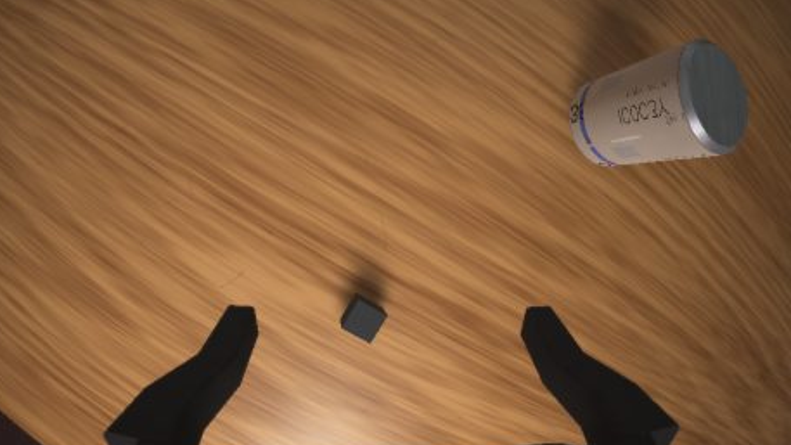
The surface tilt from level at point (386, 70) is 0°.
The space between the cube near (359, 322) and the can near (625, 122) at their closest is 7.1 inches.
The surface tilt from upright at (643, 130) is 0°.
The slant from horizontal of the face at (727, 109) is 0°.
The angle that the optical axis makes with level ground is 80°.
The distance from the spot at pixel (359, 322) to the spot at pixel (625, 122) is 8.1 inches.
